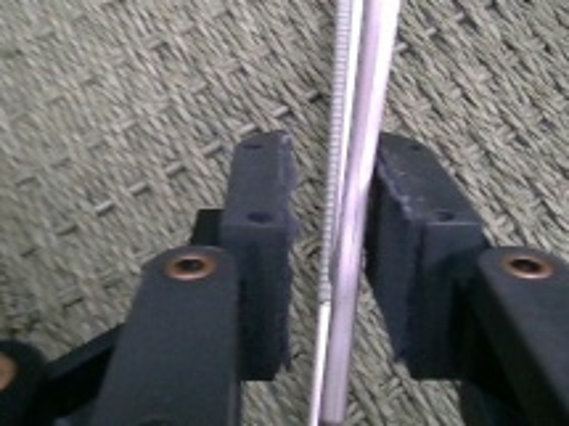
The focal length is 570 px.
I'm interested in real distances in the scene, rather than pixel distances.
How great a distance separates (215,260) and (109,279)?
0.112m

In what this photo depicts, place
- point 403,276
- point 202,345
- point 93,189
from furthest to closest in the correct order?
point 93,189
point 403,276
point 202,345

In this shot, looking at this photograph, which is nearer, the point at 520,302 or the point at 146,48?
the point at 520,302

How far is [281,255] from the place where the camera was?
8.4 centimetres

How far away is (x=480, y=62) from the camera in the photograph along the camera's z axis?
0.199 metres

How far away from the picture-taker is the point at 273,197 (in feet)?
0.297

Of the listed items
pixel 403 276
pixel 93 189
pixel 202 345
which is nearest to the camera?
pixel 202 345

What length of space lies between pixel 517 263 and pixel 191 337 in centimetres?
4.5

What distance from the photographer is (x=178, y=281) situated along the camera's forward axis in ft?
0.246

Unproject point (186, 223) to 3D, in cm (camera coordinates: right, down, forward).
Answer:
(-3.1, 0.3, 18.5)

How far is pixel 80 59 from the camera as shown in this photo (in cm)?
20.0

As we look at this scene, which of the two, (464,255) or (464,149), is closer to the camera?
(464,255)

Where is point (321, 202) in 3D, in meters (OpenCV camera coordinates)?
(0.012, -0.004, 0.187)

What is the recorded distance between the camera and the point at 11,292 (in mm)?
179

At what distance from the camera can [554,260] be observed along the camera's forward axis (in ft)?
0.255

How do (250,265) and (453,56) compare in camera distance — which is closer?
(250,265)

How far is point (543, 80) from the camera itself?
197 mm

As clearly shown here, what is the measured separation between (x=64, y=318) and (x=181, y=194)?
0.052 m

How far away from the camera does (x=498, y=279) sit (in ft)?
0.244

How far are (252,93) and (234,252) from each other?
12.3 cm

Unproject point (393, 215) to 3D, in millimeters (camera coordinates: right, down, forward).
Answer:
(17, 0, 91)
